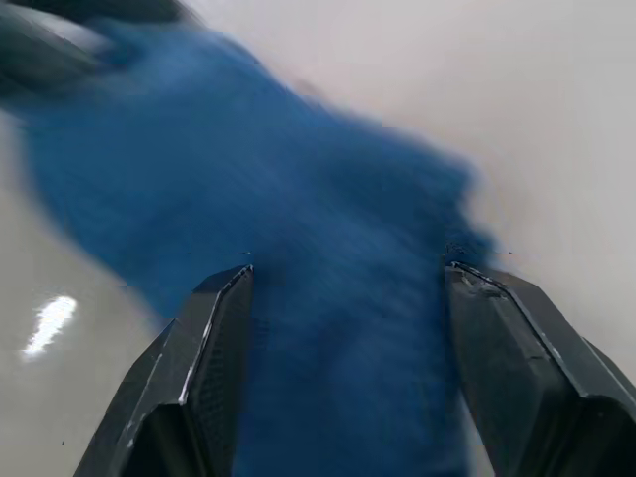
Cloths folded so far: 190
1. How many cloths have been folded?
190 cloths.
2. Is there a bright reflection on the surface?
Yes, there is a bright glare spot on the left side of the surface.
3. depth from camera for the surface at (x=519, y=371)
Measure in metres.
0.064
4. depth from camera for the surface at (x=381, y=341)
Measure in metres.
0.091
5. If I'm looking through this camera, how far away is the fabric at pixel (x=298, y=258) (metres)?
0.099
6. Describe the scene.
A piece of soft blue fabric is spread over a pale, glossy surface. Two dark gripper fingers reach in from the bottom corners, and a blurry dark object is at the top left, by the end of the fabric.
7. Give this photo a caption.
A blue cloth lies on a pale, shiny surface between two dark gripper fingers.
